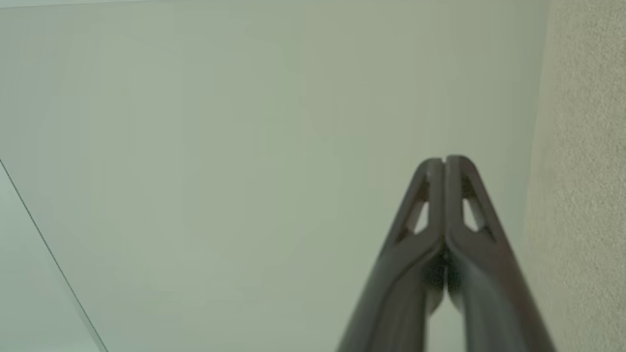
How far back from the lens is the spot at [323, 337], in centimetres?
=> approx. 118.6 cm
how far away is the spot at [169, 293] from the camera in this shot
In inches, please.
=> approx. 45.7 in
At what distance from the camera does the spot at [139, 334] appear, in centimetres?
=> approx. 124.8 cm
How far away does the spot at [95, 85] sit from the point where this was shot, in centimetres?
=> approx. 88.2 cm
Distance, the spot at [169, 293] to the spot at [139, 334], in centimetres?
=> approx. 16.2 cm
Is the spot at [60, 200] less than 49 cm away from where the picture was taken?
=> no
